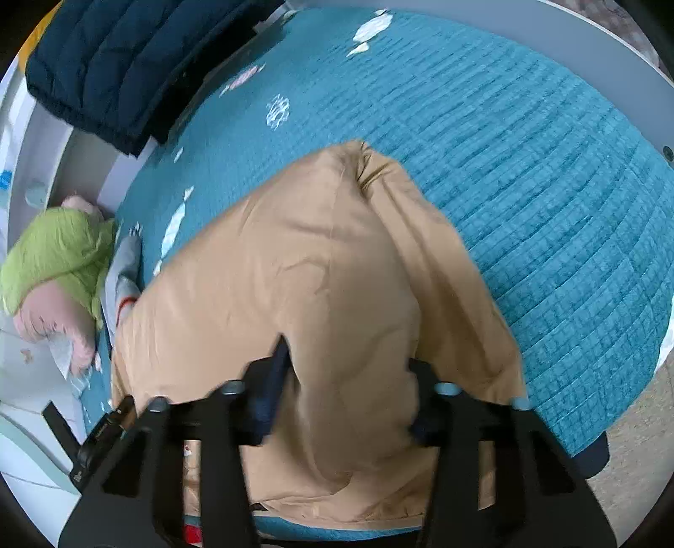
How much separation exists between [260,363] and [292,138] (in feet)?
0.924

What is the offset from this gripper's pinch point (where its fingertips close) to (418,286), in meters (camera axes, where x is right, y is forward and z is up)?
(0.044, 0.010, 0.030)

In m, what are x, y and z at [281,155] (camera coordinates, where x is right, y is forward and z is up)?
(-0.067, 0.287, 0.144)

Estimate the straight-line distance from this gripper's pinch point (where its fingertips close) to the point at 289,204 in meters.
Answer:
0.082

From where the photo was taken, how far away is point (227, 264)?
0.487 ft

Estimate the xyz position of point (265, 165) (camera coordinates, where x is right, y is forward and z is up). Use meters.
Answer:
(-0.090, 0.298, 0.137)

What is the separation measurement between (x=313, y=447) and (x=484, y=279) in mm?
132

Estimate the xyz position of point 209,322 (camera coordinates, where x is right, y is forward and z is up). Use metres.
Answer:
(-0.081, 0.149, -0.030)

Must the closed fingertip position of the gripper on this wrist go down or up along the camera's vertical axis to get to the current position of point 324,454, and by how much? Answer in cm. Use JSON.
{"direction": "down", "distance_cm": 2.9}

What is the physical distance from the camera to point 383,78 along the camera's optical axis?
23.6cm

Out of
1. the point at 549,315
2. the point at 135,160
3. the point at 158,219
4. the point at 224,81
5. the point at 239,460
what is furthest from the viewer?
the point at 135,160

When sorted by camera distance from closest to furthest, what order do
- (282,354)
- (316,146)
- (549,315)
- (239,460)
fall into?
1. (239,460)
2. (282,354)
3. (549,315)
4. (316,146)

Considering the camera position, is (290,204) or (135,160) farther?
(135,160)

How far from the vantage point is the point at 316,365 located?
0.087m

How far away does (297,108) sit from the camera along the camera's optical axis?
30.3 centimetres

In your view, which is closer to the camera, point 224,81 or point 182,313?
point 182,313

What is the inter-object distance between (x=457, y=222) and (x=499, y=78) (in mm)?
171

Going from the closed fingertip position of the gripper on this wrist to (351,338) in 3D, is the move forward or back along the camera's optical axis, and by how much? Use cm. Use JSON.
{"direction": "back", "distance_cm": 3.6}

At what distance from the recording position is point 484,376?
117 mm

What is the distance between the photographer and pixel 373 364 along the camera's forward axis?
0.091 meters

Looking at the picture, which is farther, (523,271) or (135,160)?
(135,160)

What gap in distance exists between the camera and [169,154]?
1.961ft

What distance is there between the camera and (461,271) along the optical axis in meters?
0.135

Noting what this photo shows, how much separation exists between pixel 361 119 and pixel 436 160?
104 millimetres

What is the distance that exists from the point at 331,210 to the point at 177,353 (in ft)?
0.503

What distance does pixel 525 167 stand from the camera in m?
0.139

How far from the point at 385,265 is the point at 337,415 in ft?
0.215
